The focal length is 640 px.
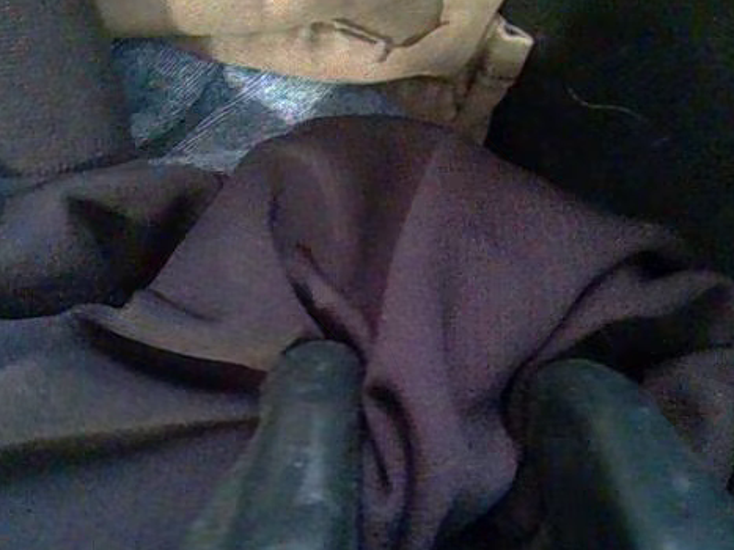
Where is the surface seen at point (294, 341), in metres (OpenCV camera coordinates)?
(-0.011, 0.010, 0.098)

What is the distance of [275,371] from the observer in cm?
7.8

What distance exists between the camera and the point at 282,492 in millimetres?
68

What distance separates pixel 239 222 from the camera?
0.119 metres

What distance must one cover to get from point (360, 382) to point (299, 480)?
0.046 feet

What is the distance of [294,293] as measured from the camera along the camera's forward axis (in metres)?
0.100

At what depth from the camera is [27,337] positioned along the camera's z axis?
107 mm

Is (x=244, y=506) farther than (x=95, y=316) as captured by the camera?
No

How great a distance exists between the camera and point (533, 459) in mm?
79

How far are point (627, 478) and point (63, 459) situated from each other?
81 millimetres

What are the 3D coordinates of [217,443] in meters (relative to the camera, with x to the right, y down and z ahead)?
(-0.024, 0.027, 0.101)

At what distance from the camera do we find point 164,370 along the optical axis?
10.2 cm

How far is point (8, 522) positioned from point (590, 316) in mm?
92

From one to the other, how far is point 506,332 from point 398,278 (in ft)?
0.058

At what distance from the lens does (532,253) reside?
102 millimetres

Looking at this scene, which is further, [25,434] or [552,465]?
[25,434]

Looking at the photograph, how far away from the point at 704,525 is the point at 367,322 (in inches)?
2.08

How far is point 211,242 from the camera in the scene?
0.112 metres

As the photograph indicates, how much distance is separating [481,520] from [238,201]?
69 mm

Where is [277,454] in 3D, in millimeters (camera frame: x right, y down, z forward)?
(-10, 20, 70)

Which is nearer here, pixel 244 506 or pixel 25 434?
pixel 244 506
